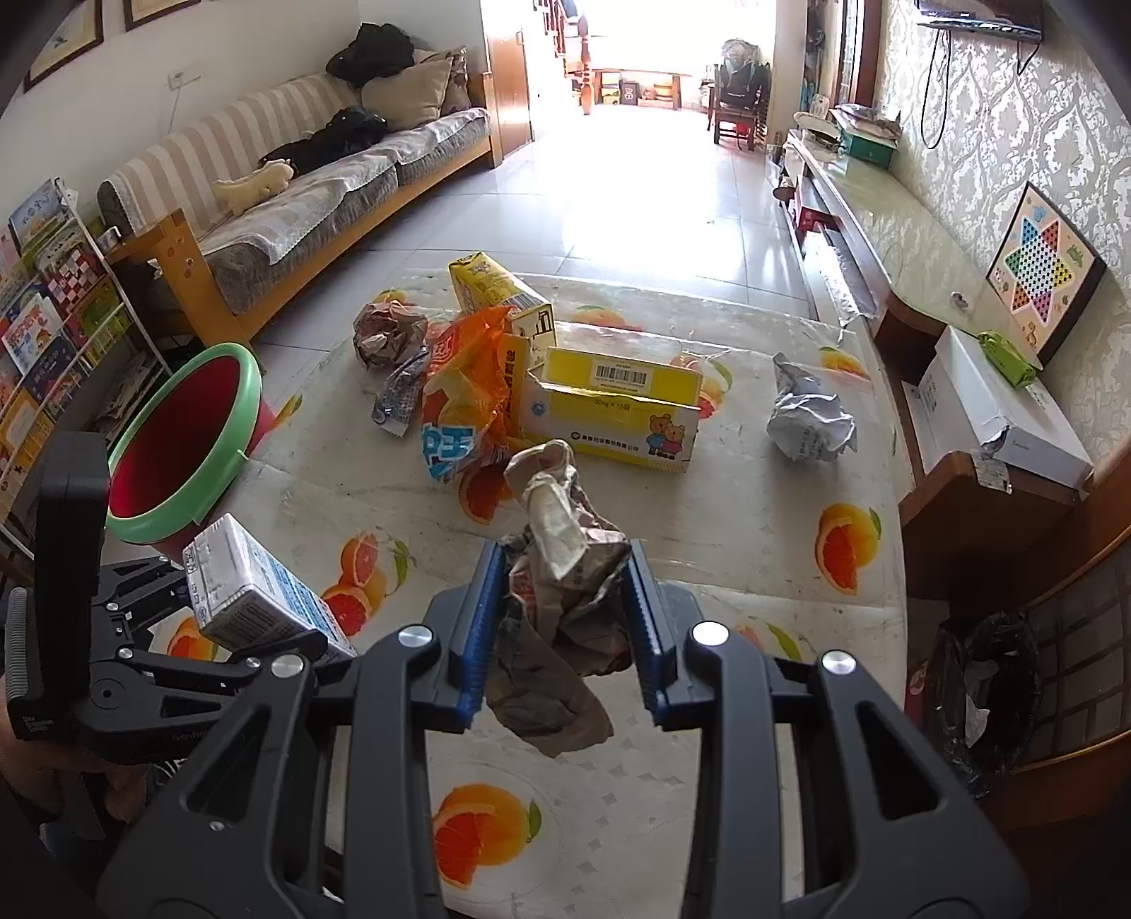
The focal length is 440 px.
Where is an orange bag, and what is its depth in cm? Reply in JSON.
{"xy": [465, 387], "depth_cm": 25.5}
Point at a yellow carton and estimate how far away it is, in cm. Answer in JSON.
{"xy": [481, 282], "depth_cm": 35.1}
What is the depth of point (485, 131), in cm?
182.7
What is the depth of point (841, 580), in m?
0.231
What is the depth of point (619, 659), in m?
0.100
